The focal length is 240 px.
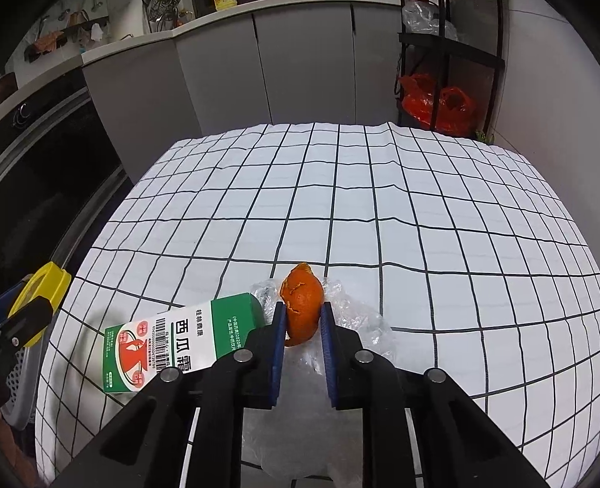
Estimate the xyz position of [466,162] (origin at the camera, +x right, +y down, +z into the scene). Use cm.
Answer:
(22.2, -11.3, 24.8)

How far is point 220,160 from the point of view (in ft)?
0.98

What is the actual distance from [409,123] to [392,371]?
2.815ft

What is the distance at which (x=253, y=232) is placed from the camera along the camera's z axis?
201 mm

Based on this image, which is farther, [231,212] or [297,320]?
[231,212]

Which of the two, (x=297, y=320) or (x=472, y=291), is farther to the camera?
(x=472, y=291)

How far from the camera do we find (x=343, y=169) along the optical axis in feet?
0.81

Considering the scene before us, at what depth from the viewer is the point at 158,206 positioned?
0.829 feet

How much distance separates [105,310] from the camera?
16.3 centimetres

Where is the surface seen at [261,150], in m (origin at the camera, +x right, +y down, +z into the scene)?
(-0.052, -0.126, 0.300)

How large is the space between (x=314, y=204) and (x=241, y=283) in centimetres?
9.8

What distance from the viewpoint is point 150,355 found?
11.0 cm

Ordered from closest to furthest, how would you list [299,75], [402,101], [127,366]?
[127,366], [402,101], [299,75]

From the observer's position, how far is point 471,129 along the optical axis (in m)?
0.49

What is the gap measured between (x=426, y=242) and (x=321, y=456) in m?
0.17

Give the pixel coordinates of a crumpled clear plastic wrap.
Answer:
[359, 325]

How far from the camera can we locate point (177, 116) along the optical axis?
0.78 metres

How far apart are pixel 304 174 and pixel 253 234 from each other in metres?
0.10
